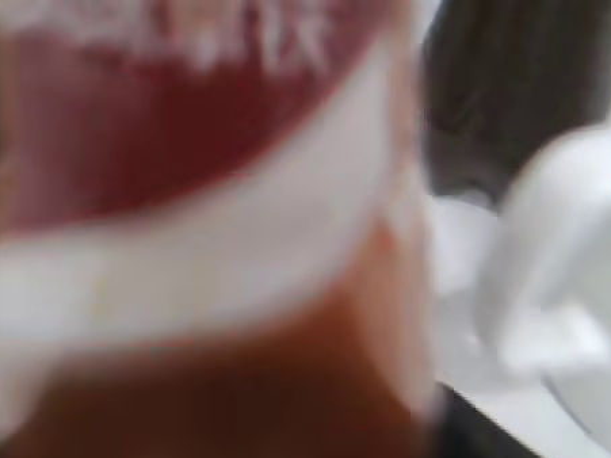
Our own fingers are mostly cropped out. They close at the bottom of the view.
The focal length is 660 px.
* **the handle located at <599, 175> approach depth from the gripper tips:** 0.014m
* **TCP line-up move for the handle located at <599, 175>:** right 0.064m; up 0.045m
